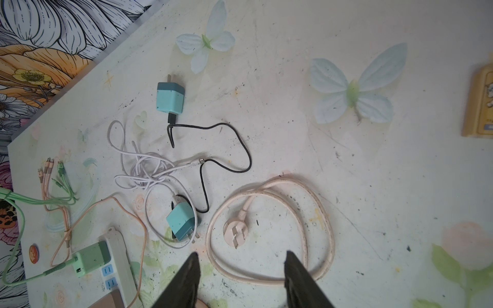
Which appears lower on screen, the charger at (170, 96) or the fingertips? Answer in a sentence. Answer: The fingertips are lower in the photo.
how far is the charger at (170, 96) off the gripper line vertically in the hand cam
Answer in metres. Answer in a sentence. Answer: Offset is 0.050 m up.
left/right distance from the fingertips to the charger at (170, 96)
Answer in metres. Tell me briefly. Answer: Best guess: 0.116 m to the left.
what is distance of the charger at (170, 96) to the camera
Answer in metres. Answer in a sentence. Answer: I'd estimate 0.288 m.
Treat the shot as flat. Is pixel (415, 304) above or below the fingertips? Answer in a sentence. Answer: Pixel (415, 304) appears below the fingertips in the shot.
